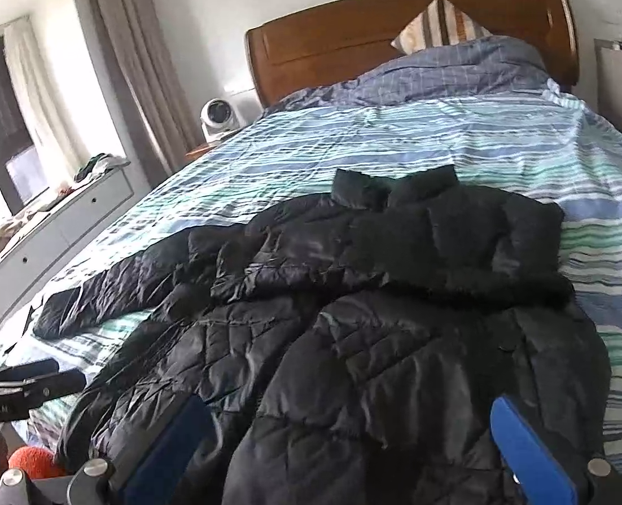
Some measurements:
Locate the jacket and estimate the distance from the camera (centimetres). x=353, y=351, 27 centimetres
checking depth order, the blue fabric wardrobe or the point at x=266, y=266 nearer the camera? I don't see a blue fabric wardrobe.
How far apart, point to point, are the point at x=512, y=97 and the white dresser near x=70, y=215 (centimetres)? 237 centimetres
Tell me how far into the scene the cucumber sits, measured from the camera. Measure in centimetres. No cucumber in view, so I can't say.
